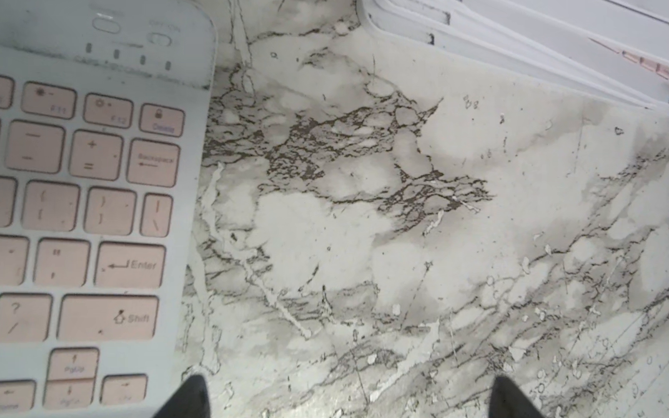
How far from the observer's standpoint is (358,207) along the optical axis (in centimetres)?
18.6

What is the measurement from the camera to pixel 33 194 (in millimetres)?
131

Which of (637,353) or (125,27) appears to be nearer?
(125,27)

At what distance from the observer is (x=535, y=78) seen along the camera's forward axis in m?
0.218

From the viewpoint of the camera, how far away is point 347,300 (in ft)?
0.626

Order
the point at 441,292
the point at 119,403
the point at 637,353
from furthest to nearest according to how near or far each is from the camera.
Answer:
the point at 637,353
the point at 441,292
the point at 119,403

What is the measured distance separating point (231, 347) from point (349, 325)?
0.171 feet

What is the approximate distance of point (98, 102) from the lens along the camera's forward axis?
0.444ft

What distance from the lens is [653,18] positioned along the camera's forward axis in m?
0.172

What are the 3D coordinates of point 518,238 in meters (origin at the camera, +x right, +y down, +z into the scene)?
(0.101, 0.014, 0.232)

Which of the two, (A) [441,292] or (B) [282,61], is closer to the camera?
(B) [282,61]

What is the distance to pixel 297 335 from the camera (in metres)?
0.183

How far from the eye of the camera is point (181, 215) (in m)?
0.152

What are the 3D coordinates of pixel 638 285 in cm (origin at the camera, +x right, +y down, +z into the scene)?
(20.4, 4.6, 28.6)

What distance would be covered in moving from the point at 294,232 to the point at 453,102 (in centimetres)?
9.7

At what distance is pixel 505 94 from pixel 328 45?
10.2cm

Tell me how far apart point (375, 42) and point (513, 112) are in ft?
0.292

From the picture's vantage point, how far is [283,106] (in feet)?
0.536

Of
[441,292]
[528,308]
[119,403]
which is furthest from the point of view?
[528,308]

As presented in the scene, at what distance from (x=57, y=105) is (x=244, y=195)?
0.068 metres

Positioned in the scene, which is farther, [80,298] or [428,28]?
[428,28]

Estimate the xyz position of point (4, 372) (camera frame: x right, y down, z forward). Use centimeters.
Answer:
(-10.3, 4.7, 13.7)

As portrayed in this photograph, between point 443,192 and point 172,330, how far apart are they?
13.1 cm
